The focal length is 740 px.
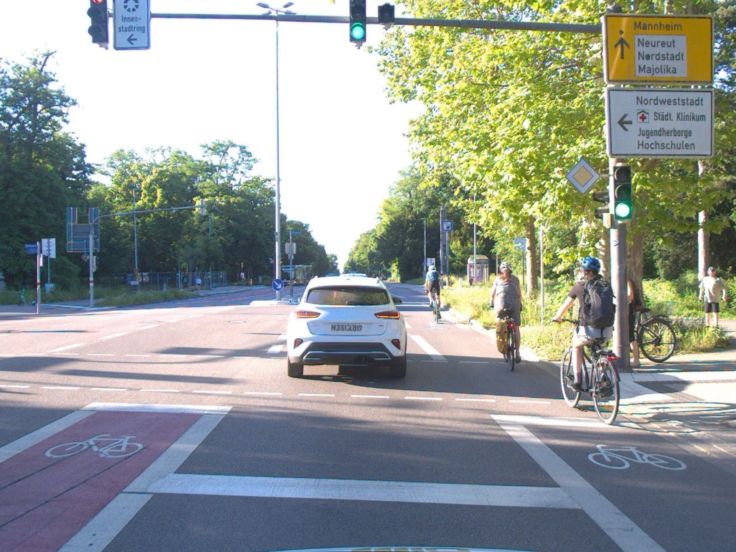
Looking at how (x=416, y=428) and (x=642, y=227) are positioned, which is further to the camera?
(x=642, y=227)

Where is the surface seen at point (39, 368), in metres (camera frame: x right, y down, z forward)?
(-5.35, 1.44, 12.14)

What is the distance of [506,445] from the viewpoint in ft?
22.7

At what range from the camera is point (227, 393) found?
32.1 ft

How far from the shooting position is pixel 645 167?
1508 centimetres

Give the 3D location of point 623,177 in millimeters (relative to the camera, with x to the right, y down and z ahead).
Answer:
(4715, -1726, 13636)

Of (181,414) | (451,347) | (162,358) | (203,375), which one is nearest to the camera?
(181,414)

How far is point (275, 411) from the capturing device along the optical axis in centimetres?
854

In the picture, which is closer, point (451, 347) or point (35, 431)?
point (35, 431)

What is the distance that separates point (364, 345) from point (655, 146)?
5.59 meters

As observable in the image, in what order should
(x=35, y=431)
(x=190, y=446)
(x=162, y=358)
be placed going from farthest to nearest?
(x=162, y=358) > (x=35, y=431) > (x=190, y=446)

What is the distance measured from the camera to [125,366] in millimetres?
12395

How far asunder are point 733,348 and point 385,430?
937 centimetres

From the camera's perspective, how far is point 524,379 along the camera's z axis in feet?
37.0

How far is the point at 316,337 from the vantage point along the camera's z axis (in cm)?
1036

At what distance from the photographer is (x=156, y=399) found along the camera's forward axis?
30.4 ft

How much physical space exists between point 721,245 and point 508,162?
7057 cm

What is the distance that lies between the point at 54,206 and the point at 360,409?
52.1 m

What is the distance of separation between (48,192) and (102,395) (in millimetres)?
48027

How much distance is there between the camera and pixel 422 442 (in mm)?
7053

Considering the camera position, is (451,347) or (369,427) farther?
(451,347)

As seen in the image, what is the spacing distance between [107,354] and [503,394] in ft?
26.7

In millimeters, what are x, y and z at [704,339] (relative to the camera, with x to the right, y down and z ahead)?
(6458, 1159, 14239)
